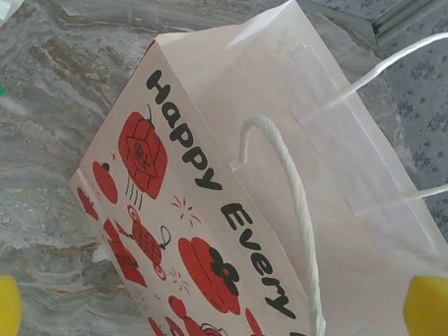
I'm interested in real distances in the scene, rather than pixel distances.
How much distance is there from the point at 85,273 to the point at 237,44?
0.270 m

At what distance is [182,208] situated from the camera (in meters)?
0.227

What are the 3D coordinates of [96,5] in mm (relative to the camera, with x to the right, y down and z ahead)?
(-162, -207, 475)

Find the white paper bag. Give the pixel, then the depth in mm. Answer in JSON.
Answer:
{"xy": [282, 211], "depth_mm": 327}

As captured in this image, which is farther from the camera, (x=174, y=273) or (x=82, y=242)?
(x=82, y=242)

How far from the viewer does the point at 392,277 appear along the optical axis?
261 mm

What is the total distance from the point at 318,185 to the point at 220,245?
105mm

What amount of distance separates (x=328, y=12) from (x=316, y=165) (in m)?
0.576

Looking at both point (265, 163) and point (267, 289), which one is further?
point (265, 163)

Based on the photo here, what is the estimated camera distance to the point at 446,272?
0.788 ft

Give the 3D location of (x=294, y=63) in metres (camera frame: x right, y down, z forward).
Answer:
(0.047, -0.069, 0.256)

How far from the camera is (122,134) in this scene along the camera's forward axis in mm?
242

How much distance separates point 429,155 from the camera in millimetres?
784

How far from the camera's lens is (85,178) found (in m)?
0.342

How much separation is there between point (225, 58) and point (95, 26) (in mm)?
293

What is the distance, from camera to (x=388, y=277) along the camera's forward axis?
263 mm

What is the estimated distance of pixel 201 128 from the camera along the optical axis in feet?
0.594

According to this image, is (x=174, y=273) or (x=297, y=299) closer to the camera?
(x=297, y=299)
